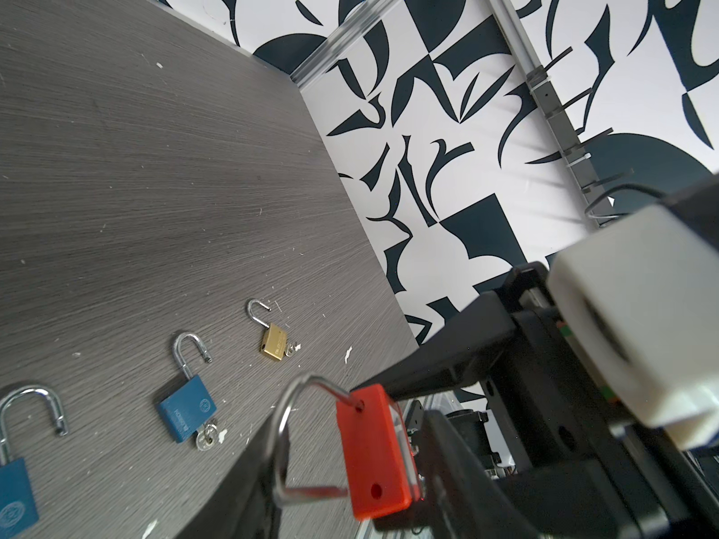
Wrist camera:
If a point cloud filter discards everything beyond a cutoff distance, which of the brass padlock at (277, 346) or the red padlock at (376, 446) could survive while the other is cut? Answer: The red padlock.
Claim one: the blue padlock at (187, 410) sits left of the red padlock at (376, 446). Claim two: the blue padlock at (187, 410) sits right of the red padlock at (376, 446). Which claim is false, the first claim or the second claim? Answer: The second claim.
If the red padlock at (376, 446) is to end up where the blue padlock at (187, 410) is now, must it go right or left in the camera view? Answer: Left.
